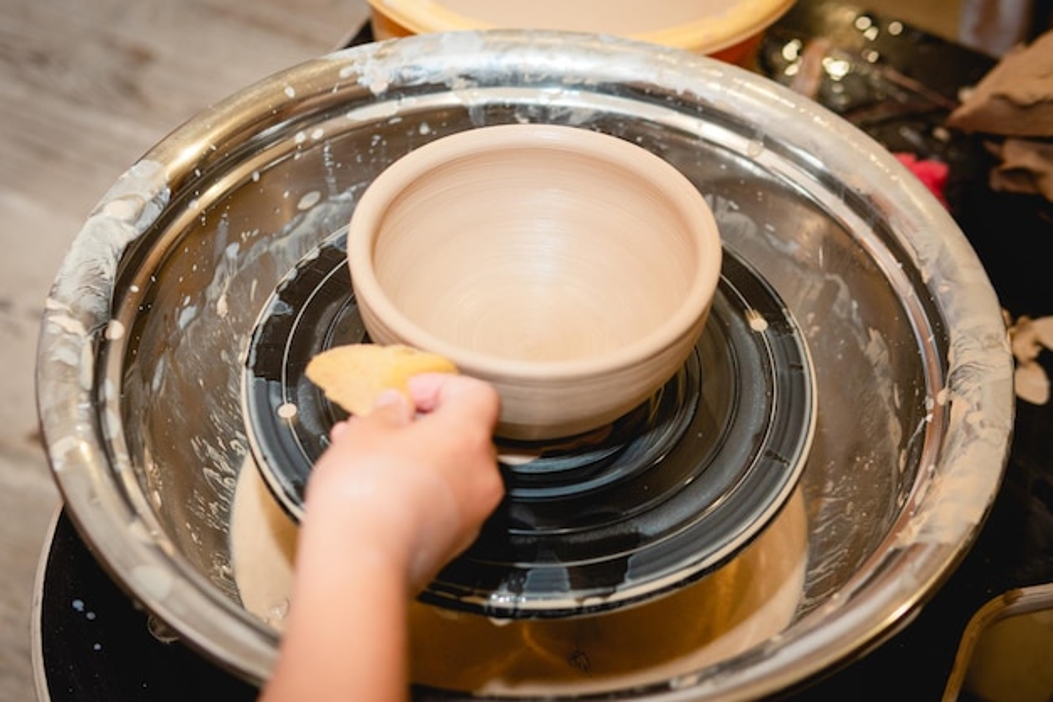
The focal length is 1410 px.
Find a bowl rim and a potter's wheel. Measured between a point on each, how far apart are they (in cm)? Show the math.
Bowl rim: at (535, 142), depth ≈ 74.4 cm
Potter's wheel: at (589, 478), depth ≈ 71.3 cm
Offset in the image plane ≈ 17.7 cm
Depth offset = 74.4 − 71.3 = 3.1 cm
Straight-line distance = √(offset in the image plane² + depth offset²) = √(17.7² + 3.1²) = 18.0 cm
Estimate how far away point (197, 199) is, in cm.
79.3
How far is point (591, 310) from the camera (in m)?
0.772
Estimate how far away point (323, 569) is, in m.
0.563
